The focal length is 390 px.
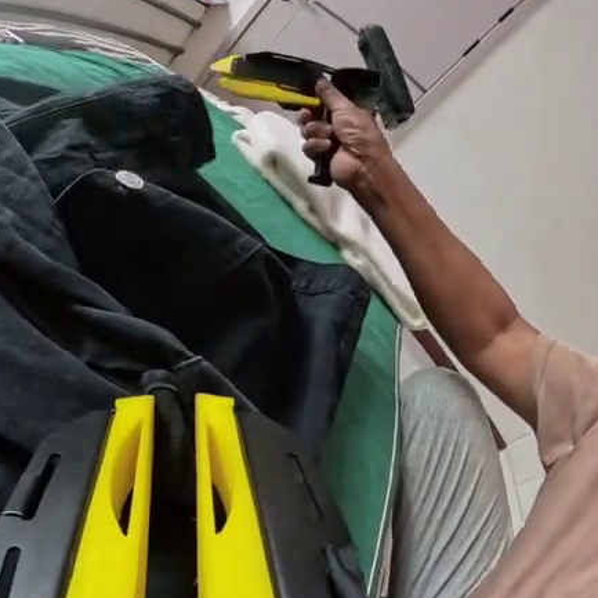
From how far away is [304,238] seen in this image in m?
0.649

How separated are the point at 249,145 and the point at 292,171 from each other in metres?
0.104

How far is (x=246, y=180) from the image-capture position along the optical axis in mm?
642

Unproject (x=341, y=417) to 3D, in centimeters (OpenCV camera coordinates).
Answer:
(4.4, 11.0, 36.5)

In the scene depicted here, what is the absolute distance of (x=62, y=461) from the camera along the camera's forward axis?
7.5 centimetres

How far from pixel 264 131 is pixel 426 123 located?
1792 millimetres

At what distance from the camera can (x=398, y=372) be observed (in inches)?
22.12

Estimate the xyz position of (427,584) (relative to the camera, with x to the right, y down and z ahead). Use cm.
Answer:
(18.1, 32.0, 38.4)

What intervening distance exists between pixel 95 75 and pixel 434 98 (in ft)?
6.830

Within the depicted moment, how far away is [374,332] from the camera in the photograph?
1.950ft

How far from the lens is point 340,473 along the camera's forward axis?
30.9 centimetres

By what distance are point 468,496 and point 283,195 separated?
0.560m

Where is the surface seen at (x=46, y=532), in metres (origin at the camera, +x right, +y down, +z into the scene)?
(-0.049, 0.046, 0.056)

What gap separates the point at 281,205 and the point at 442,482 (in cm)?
49.2

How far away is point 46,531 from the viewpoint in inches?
2.22

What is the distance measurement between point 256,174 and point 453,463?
21.71 inches

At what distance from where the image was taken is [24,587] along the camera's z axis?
0.044 meters

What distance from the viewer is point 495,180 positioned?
2.211 m
